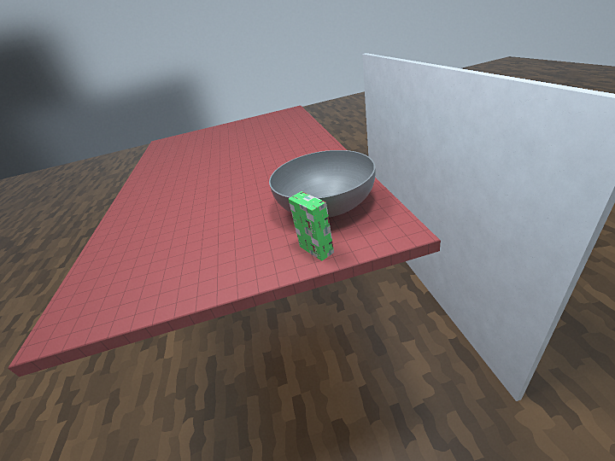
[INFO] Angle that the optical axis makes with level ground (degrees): 35
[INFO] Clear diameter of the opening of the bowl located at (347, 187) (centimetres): 23.0
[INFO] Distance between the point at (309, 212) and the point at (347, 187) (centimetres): 26.7
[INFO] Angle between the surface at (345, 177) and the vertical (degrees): 47
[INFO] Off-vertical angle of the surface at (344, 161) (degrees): 14
